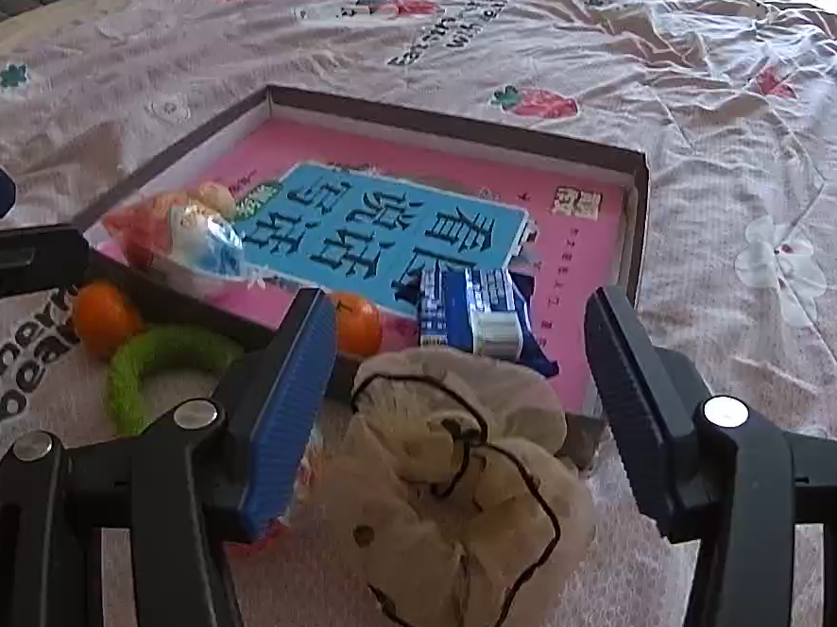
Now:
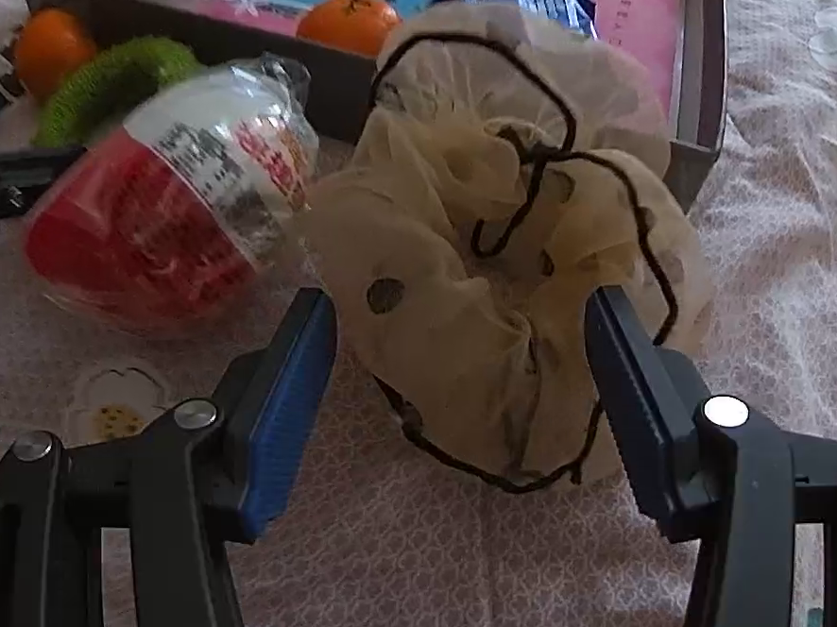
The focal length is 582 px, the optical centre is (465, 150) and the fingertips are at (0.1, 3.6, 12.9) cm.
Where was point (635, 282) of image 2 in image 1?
[532, 518]
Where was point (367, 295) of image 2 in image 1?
[353, 533]
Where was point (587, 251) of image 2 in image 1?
[501, 499]
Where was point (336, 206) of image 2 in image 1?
[332, 479]
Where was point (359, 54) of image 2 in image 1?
[345, 353]
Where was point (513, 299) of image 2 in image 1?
[453, 530]
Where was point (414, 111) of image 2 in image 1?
[380, 417]
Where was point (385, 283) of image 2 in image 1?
[363, 528]
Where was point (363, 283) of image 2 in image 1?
[350, 526]
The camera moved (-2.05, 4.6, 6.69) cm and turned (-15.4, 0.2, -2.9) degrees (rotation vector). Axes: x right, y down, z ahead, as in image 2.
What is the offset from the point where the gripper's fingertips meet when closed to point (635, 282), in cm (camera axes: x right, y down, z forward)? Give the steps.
Same point in image 1: (532, 518)
Lens distortion: large, but it mostly cancels out here
Without the rotation = (532, 518) rotated by (15.4, -0.2, 2.9) degrees = (509, 329)
Shift in x = 509 - 635 = -126 px
Pixels from centre = 509 - 465 = 44 px
Depth = (focal length · move right - pixels from centre · move ahead) / shift = (582 · (-2.05) - 44 · 6.69) / (-126) = (-1193.1 - 294.36) / (-126) = -1487.46 / (-126) = 11.8 cm
Right of the camera ≈ 3.6 cm
Down from the camera ≈ 2.8 cm
From the fingertips = (right, down, depth) - fingertips = (3.6, 2.8, 11.8) - (0.1, 3.6, 12.9) = (3.5, -0.8, -1.1) cm
Between the fingers? maybe
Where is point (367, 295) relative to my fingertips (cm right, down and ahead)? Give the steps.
Same point in image 1: (353, 533)
Lens distortion: too large to triangulate
Depth ≈ 11.3 cm
Right of the camera = (x - centre x) · depth / focal length = (367 - 465) · 11.3 / 582 = -1.9 cm
Down from the camera = (y - centre y) · depth / focal length = (295 - 150) · 11.3 / 582 = 2.8 cm
From the fingertips = (right, down, depth) - fingertips = (-1.9, 2.8, 11.3) - (0.1, 3.6, 12.9) = (-2.0, -0.8, -1.6) cm
Between the fingers? maybe
